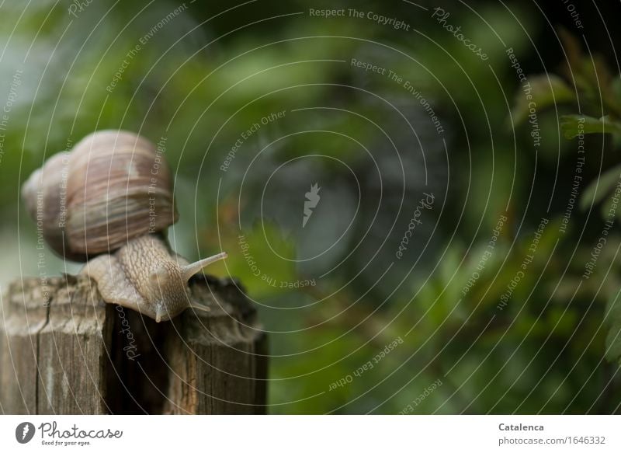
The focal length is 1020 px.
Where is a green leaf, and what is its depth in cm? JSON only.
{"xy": [541, 95], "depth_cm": 30.9}
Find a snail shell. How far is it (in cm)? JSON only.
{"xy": [101, 194], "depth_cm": 30.8}
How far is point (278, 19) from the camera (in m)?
0.388
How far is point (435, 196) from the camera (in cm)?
38.4
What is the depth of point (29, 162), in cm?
37.7
